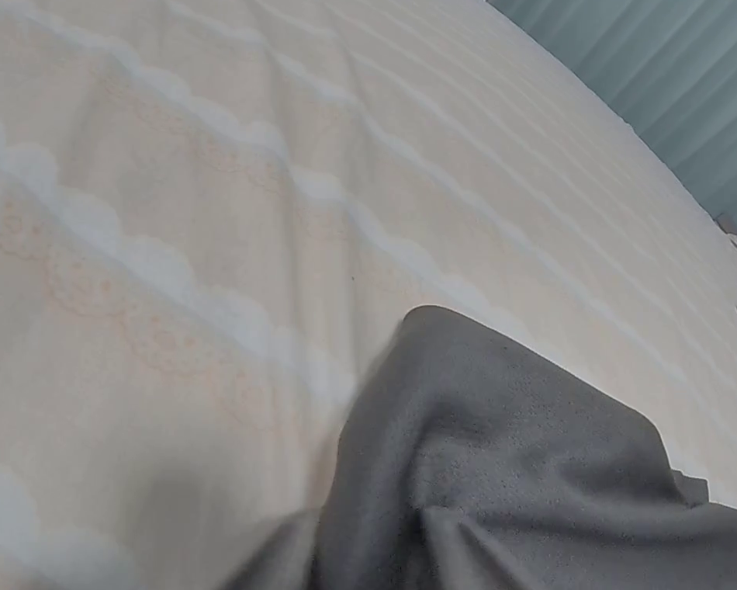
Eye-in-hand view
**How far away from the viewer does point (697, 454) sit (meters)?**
About 0.218 meters.

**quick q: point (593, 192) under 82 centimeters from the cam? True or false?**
True.

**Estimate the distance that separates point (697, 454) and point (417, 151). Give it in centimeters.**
About 27.8 centimeters.

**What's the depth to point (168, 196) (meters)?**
About 0.127 meters.

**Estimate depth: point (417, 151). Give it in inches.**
About 8.9 inches.

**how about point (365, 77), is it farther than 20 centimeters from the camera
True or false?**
True.

